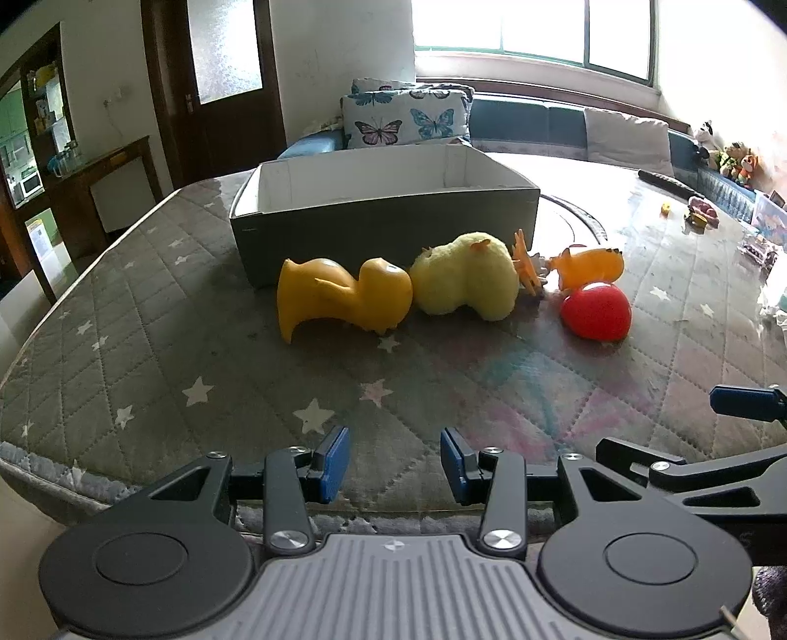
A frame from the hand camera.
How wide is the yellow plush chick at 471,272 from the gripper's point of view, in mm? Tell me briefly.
Somewhere near 52 mm.
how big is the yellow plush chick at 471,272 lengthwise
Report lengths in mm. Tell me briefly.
I'd say 77 mm.
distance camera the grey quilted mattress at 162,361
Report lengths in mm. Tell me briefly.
Depth: 252 mm.
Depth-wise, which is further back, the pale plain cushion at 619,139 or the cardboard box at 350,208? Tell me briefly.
The pale plain cushion.
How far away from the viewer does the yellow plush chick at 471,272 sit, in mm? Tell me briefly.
I'd estimate 244 mm.
